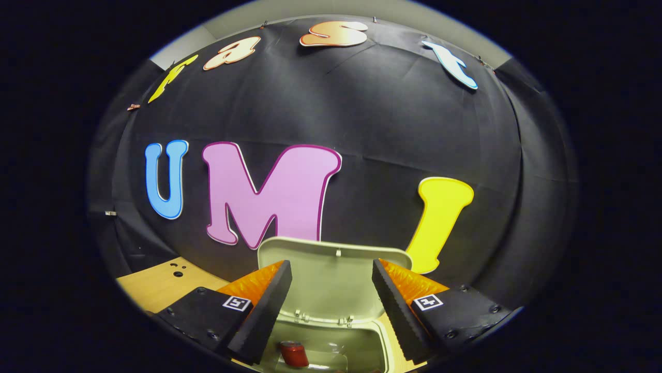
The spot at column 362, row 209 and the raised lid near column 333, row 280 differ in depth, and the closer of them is the raised lid near column 333, row 280.
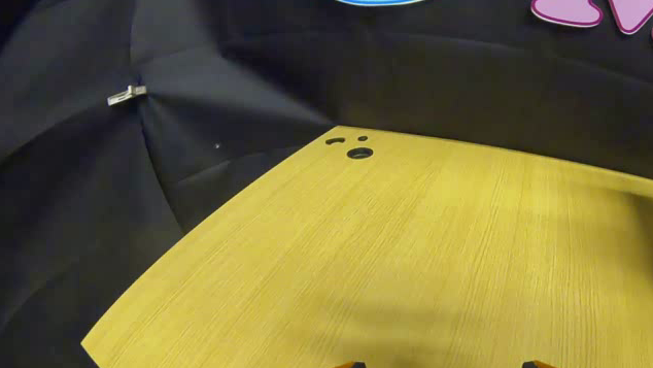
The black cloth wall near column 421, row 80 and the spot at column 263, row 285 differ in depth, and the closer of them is the spot at column 263, row 285.
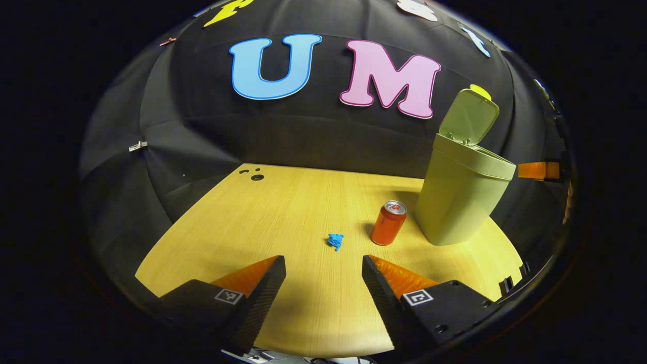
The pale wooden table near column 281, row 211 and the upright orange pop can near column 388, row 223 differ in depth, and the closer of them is the upright orange pop can.
